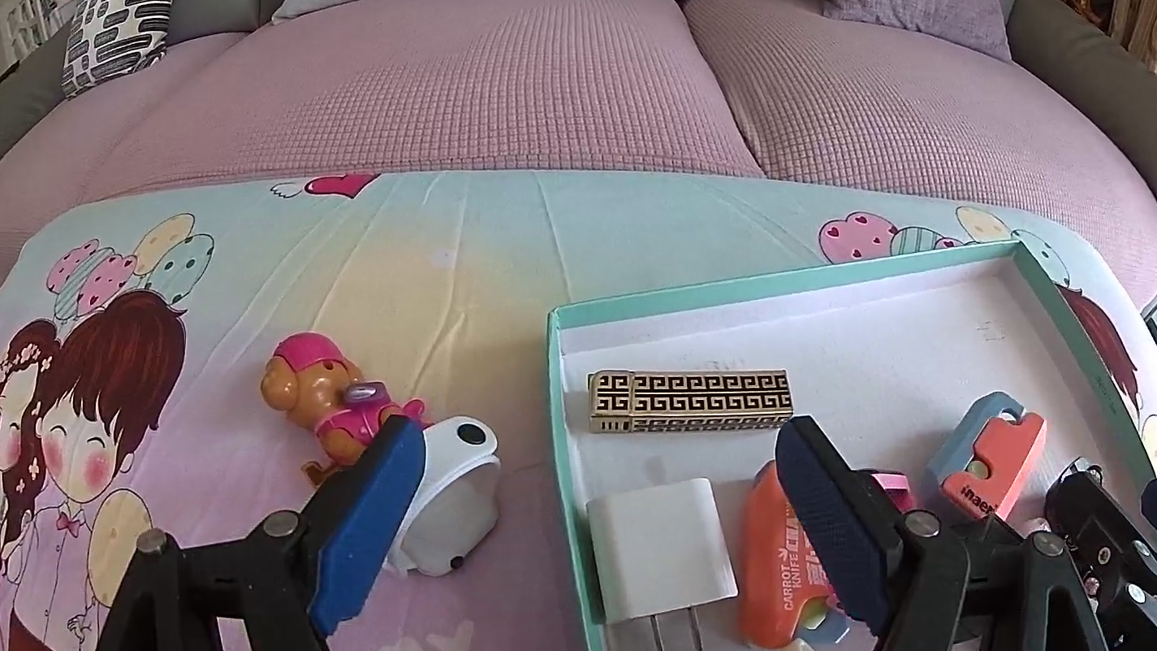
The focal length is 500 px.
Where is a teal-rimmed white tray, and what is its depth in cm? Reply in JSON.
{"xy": [761, 291], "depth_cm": 21.1}
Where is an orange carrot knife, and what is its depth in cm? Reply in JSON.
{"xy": [787, 566], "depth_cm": 13.4}
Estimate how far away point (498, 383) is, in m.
0.20
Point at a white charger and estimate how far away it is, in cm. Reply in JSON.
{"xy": [662, 549], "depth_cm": 13.7}
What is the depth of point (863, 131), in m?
0.37
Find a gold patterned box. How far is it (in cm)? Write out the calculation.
Location: (688, 402)
Opposite edges: (690, 372), (690, 432)
Size in pixels = 432 − 372 = 60 px
Physical size ≈ 2.3 cm
Distance from the camera = focal length × physical size ÷ size in pixels = 500 × 2.3 ÷ 60 = 19.2 cm
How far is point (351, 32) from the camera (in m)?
0.48
